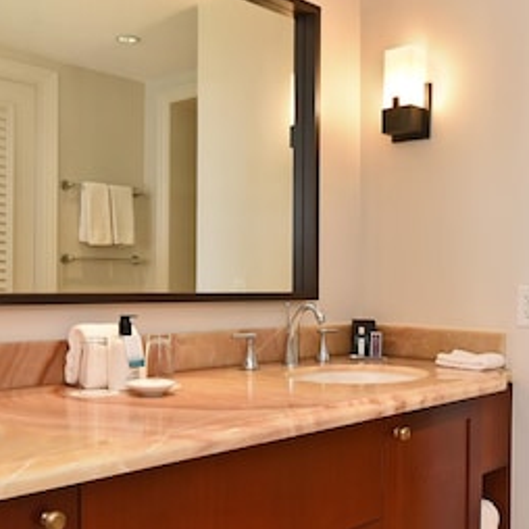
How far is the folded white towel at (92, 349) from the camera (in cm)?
160.7
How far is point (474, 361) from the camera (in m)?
2.047
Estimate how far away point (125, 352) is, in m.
1.619
